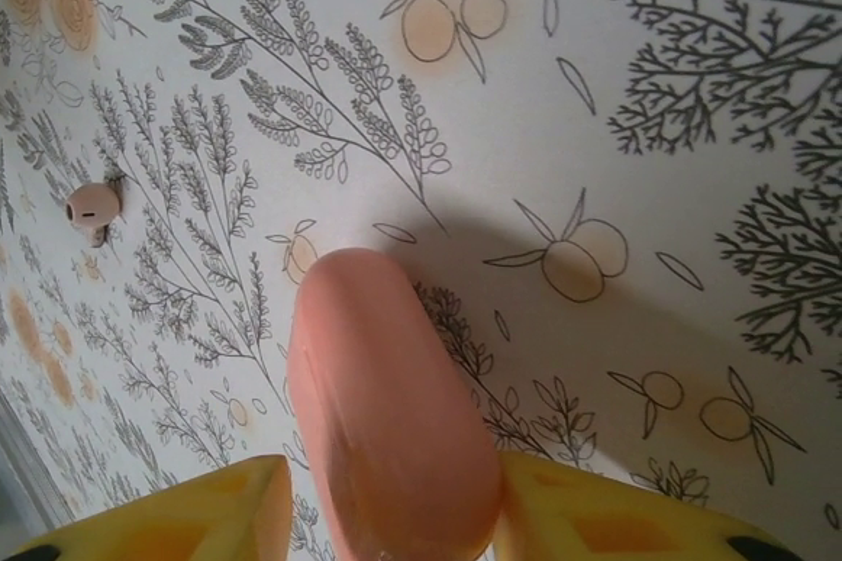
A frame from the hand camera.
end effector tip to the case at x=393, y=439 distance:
1.4cm
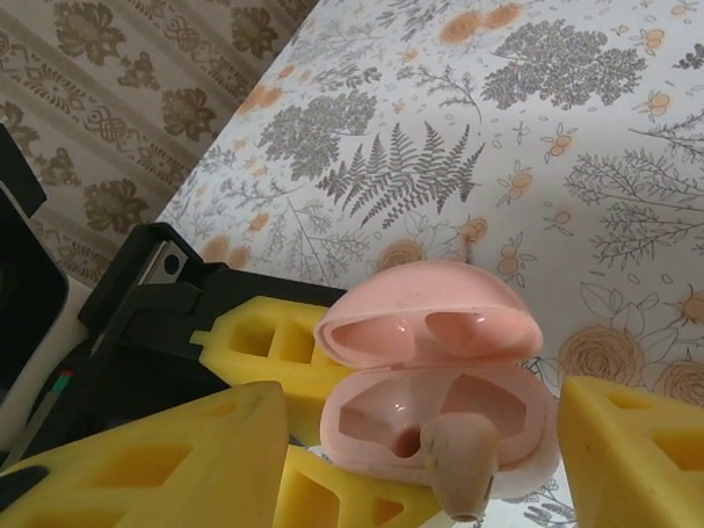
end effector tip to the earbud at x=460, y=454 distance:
1.1cm
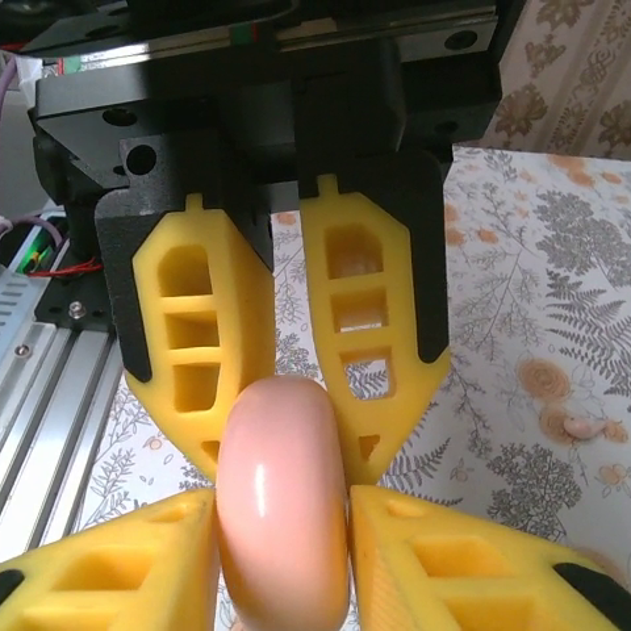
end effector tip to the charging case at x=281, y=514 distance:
1.6cm
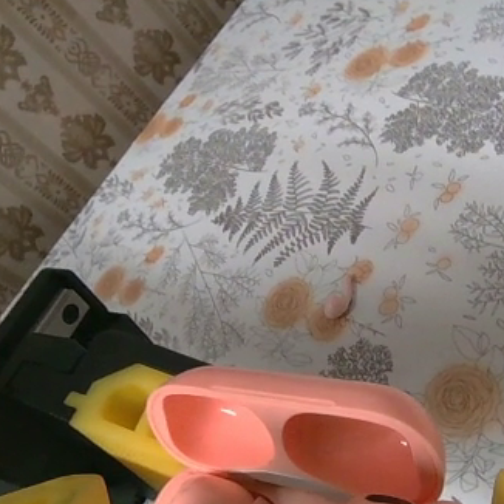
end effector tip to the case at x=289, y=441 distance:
1.6cm
